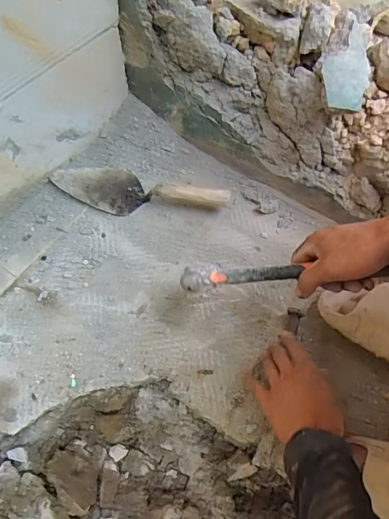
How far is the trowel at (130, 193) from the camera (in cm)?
69.5
